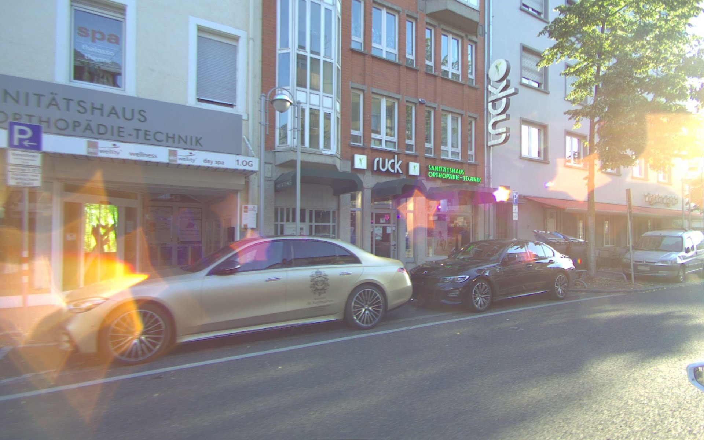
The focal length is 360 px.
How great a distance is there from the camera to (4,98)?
20.1 feet

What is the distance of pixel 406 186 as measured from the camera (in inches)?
441

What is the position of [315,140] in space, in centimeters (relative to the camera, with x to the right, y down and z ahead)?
(-133, -270, 1230)

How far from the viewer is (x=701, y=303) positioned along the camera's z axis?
7.82m

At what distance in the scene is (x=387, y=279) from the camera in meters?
6.01

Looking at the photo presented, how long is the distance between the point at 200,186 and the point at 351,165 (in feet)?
14.1

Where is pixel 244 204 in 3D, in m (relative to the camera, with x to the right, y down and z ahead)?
(-2.84, -0.46, 9.28)

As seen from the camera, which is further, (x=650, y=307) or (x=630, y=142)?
(x=630, y=142)

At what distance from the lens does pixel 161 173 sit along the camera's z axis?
8.03m

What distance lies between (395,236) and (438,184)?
7.33 feet

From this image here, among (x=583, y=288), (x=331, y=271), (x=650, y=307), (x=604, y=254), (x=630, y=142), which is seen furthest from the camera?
(x=604, y=254)

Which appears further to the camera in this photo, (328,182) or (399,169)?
(399,169)

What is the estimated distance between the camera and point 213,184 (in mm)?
8733

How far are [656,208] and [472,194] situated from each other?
1332cm

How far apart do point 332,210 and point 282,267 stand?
235 inches

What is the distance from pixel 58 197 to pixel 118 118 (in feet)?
7.11

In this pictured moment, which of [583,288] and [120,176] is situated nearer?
[120,176]

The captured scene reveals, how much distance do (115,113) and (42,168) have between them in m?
1.96

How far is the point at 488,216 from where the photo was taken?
14336 millimetres

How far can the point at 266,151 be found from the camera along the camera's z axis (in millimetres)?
9631

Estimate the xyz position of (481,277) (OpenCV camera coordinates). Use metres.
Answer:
(2.54, 1.05, 7.20)

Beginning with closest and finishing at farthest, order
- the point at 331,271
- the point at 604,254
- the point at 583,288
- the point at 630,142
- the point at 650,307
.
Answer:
the point at 331,271 → the point at 650,307 → the point at 630,142 → the point at 583,288 → the point at 604,254

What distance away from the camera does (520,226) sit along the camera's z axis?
50.6 feet
